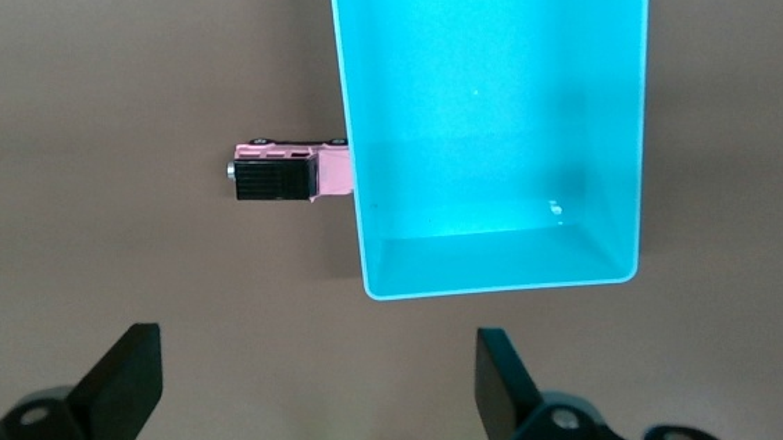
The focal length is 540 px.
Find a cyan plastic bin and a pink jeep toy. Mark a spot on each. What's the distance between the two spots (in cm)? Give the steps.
Cyan plastic bin: pixel (489, 24), depth ≈ 51.9 cm
Pink jeep toy: pixel (270, 170), depth ≈ 51.6 cm
Gap in the image plane ≈ 25.4 cm
Depth gap = 51.9 − 51.6 = 0.3 cm
Total distance = √(gap in the image plane² + depth gap²) = √(25.4² + 0.3²) = 25.4 cm
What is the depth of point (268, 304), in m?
0.61
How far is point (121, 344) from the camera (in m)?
0.13
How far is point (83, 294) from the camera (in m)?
0.61
